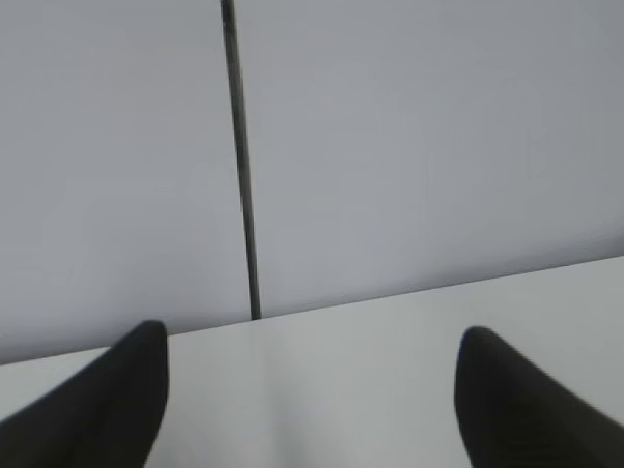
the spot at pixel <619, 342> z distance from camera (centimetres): 40.7
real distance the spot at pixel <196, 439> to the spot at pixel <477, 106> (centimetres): 29.4
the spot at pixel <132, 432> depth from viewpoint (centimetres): 10.0
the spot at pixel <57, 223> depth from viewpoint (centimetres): 33.4
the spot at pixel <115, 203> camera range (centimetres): 33.3
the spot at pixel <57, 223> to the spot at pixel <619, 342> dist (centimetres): 42.2
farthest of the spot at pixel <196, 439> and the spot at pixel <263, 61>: spot at pixel <196, 439>
